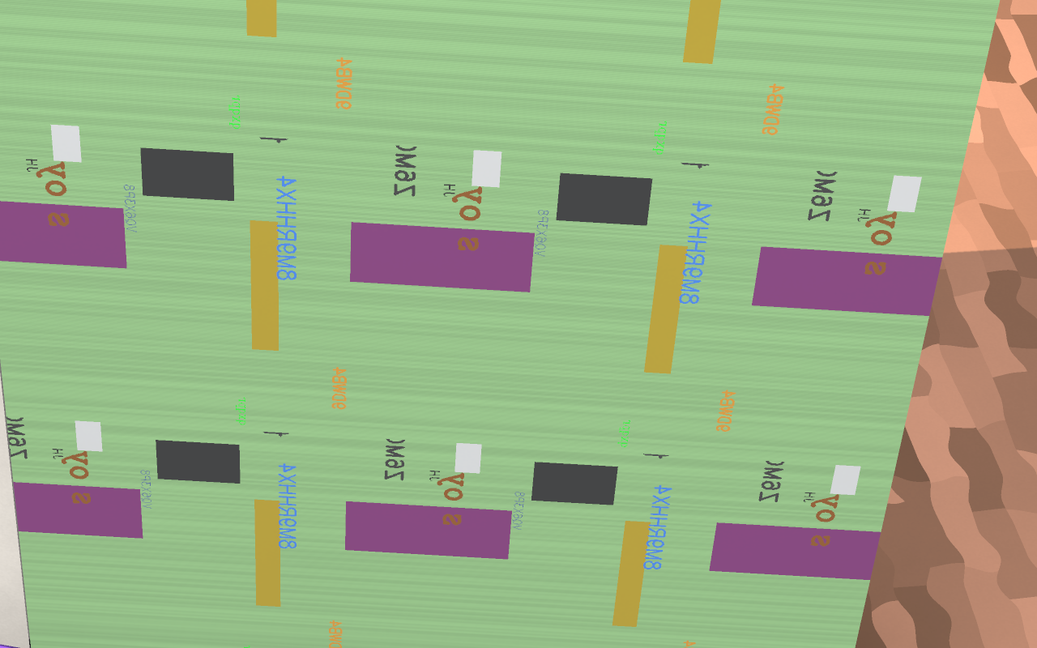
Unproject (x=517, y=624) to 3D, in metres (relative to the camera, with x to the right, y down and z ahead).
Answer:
(0.000, 0.072, 0.645)

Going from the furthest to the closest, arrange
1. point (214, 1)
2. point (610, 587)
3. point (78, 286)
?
1. point (610, 587)
2. point (78, 286)
3. point (214, 1)

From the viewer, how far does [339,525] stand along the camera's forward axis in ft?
2.042

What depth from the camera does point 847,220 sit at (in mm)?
554

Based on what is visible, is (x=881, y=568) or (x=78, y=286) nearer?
(x=78, y=286)

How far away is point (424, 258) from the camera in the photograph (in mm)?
564

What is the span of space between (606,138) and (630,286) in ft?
0.134

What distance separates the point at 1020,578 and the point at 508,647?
0.160 m

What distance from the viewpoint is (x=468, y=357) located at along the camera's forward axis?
0.584 metres

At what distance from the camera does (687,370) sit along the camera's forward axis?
58.5 cm

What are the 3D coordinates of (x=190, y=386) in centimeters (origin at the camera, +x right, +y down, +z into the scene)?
(-7.3, 1.4, 59.2)

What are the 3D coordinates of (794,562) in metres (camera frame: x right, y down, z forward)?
(0.065, 0.056, 0.627)

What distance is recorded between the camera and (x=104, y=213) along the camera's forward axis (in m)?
0.558

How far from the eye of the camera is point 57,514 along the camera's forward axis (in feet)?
2.042

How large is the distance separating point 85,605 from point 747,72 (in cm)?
22.3

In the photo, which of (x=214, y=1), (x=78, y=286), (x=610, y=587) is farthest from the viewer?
(x=610, y=587)

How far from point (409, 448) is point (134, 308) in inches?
2.83

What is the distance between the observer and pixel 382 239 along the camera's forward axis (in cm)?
56.1

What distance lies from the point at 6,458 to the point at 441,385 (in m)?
0.118

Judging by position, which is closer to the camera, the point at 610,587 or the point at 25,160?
the point at 25,160

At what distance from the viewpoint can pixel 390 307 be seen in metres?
0.574
